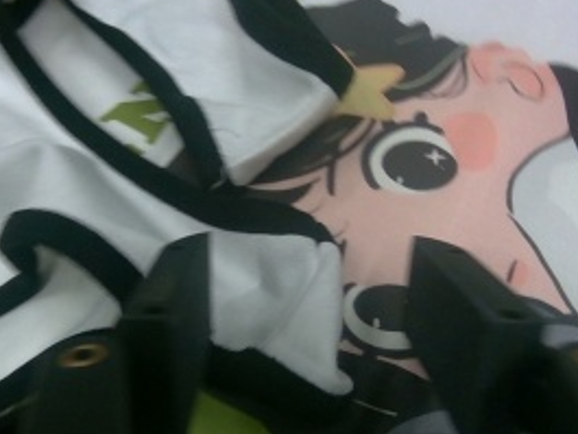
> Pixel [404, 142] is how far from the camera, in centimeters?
13.9 centimeters
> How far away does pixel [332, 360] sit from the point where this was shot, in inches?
4.4 inches
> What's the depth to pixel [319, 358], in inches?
4.3 inches
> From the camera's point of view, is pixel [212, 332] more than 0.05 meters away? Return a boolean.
true
